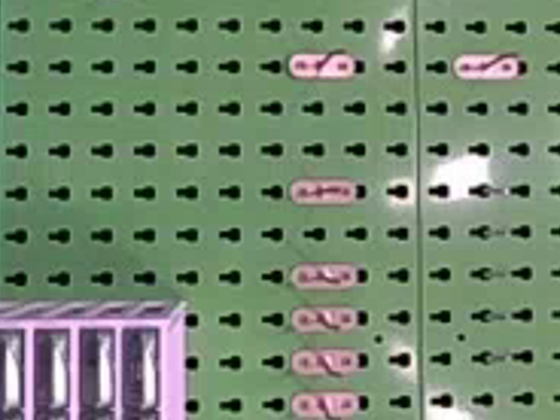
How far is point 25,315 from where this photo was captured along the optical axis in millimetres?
662

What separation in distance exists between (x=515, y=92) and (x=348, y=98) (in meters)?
0.205

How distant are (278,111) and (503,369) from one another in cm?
41.3

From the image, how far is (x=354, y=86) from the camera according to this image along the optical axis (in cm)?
78.7

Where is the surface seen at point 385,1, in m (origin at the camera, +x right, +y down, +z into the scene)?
(0.127, -0.253, 0.790)

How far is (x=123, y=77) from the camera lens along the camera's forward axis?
2.547 feet

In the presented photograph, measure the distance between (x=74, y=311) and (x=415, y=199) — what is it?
1.336 ft

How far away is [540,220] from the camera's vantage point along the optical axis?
793 mm

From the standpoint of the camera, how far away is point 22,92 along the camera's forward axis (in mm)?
771

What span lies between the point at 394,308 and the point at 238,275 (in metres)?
0.190

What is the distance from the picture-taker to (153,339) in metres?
0.618

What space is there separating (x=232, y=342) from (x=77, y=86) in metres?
0.354

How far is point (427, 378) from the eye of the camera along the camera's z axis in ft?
2.575

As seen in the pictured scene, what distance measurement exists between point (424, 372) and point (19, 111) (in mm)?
580

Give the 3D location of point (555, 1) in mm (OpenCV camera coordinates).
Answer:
(339, -257, 798)

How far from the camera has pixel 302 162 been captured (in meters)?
0.783

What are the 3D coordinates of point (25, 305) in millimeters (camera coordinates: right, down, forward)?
(-282, 106, 730)

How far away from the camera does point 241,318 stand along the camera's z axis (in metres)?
0.776
